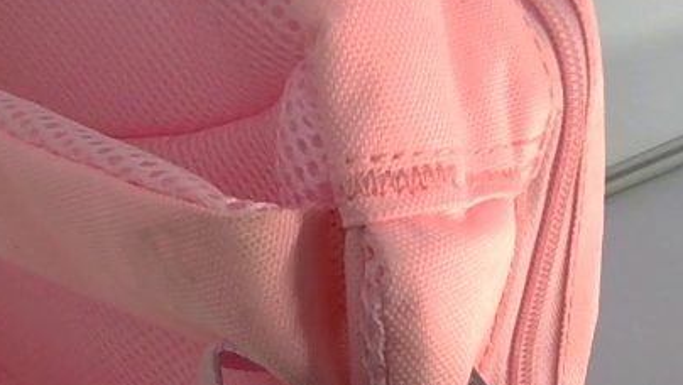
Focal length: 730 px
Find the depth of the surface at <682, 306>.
about 0.791 m
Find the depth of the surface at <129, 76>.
about 0.175 m
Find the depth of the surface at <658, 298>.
about 0.808 m
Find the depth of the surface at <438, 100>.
about 0.110 m
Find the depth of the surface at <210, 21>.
about 0.159 m
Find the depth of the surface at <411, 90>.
about 0.109 m
